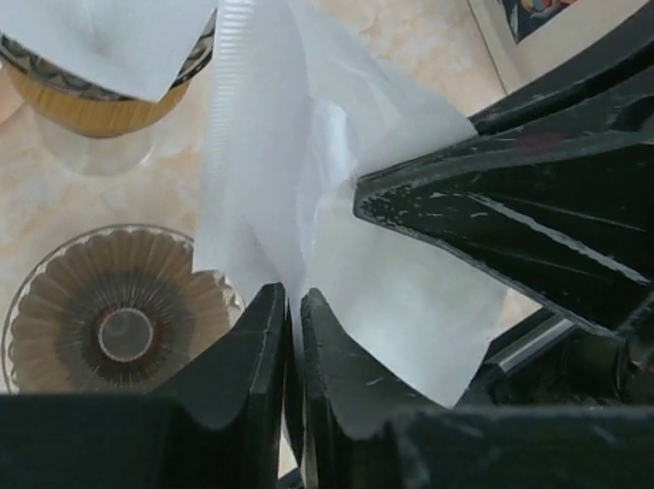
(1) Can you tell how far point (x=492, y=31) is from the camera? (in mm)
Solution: 544 mm
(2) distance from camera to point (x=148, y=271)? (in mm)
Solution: 266 mm
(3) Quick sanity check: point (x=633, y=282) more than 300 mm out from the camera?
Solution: no
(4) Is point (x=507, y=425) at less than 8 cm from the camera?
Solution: yes
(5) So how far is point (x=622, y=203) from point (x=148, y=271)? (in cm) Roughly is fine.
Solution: 21 cm
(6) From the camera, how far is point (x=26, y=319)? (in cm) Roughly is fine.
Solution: 22 cm
